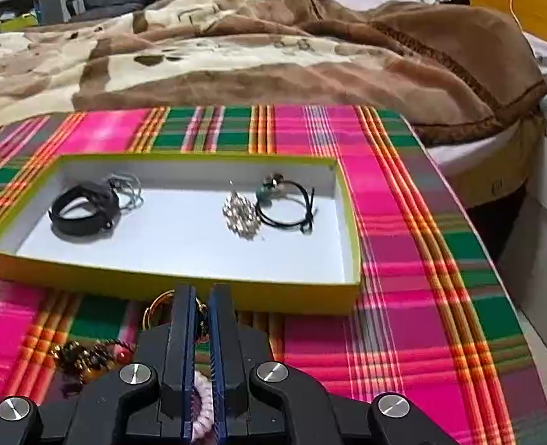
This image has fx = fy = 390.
plaid cloth (x, y): (410, 331)
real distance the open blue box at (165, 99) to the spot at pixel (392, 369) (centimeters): Can't see any open blue box
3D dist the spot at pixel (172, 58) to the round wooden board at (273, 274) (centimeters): Not in frame
